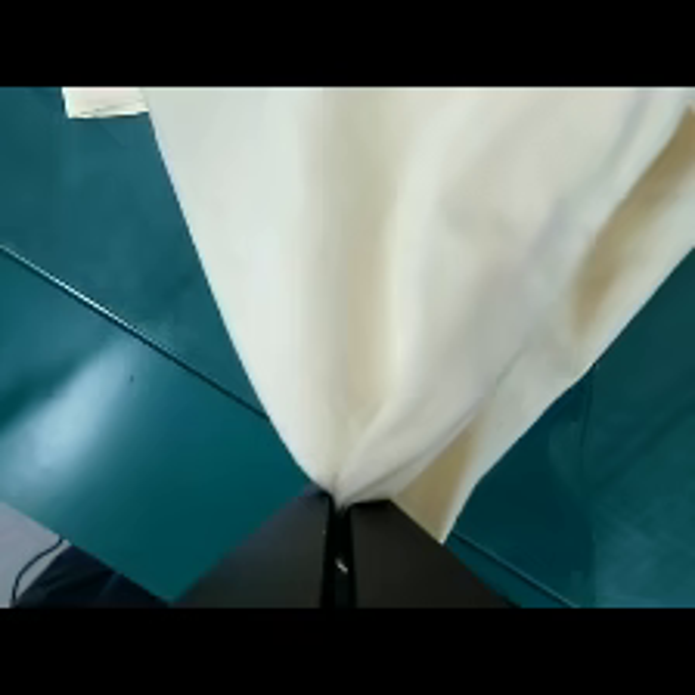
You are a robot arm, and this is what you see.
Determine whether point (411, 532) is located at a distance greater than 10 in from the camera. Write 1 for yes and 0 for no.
0
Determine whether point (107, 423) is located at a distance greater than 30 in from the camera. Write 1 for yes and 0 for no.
0
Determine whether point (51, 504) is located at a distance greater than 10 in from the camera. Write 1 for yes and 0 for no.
1
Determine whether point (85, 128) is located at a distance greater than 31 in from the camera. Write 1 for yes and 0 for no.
0
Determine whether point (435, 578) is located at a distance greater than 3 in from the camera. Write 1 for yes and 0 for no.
1
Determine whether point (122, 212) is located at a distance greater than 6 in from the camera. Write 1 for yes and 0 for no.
1
